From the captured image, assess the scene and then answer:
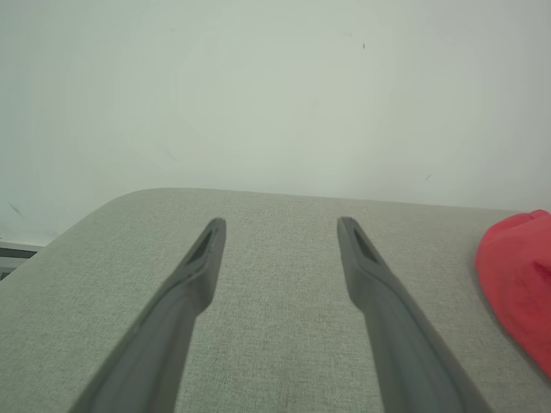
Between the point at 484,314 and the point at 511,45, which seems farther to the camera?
the point at 511,45

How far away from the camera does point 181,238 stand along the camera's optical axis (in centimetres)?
34.5

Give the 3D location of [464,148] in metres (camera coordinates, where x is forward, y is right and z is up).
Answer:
(0.579, 0.399, 0.122)

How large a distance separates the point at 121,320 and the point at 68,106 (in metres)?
0.595

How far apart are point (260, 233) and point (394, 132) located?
15.65 inches

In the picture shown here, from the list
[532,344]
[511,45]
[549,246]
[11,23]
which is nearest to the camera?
[532,344]

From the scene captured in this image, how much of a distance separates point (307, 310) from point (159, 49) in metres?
0.573

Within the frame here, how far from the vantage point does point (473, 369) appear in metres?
0.199

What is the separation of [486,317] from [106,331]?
0.336 m

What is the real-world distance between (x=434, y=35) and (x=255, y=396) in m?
0.628

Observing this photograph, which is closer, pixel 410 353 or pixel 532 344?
pixel 410 353

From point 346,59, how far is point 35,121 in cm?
70.6

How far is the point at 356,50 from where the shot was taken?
526 millimetres

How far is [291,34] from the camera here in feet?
1.728

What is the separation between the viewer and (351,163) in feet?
2.011

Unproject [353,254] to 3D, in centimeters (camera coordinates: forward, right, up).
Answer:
(8.9, 2.5, -1.6)

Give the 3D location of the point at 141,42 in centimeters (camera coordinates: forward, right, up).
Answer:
(55.3, -26.5, 32.5)

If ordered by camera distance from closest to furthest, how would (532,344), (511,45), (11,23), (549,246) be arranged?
(532,344) → (549,246) → (511,45) → (11,23)

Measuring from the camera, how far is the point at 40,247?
0.775 meters

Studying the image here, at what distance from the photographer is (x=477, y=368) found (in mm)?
199

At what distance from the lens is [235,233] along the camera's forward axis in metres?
0.352

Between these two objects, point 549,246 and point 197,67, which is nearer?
point 549,246

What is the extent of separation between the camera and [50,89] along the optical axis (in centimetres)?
60.4
